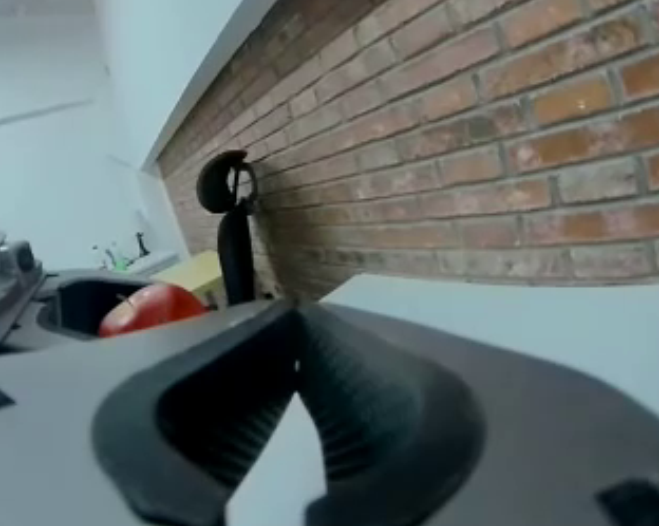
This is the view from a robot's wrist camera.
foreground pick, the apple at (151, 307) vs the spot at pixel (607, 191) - The apple at (151, 307).
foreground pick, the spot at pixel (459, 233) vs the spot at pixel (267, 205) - The spot at pixel (459, 233).
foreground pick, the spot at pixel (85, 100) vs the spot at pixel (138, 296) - The spot at pixel (138, 296).
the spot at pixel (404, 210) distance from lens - 0.621 meters.
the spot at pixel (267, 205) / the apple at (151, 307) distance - 0.872 meters.
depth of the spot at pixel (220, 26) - 0.553 meters.
